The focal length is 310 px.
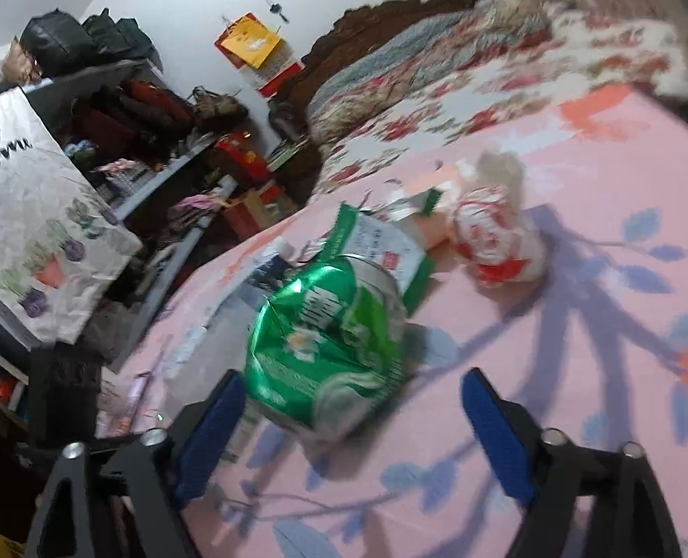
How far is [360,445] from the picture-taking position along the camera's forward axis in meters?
0.169

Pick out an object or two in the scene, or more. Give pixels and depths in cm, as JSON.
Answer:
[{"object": "green-white snack bag", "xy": [383, 252], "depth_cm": 23.4}, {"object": "red-white crumpled wrapper", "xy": [496, 237], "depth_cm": 15.9}, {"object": "crushed green can", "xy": [325, 341], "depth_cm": 15.9}]

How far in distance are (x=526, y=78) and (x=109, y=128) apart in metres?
1.905

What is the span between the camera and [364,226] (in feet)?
0.796

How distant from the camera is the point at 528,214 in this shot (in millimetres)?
219

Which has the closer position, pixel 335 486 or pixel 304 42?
pixel 335 486

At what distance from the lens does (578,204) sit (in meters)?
0.190

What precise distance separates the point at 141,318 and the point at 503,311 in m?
1.251

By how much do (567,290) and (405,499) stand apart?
0.494ft

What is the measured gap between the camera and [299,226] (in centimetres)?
52.3

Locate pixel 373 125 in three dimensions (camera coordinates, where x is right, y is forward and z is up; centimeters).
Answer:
(11.3, 114.0, 61.4)

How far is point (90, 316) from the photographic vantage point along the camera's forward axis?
77.6cm

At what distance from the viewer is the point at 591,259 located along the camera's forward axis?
0.154 m

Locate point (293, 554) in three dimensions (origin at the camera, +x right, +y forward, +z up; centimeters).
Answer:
(-3.2, 13.3, -16.6)

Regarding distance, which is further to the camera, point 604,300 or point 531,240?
point 531,240

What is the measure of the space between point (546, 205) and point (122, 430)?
0.676 metres

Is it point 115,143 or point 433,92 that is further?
point 115,143

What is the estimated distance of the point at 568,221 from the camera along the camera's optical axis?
18.7 centimetres
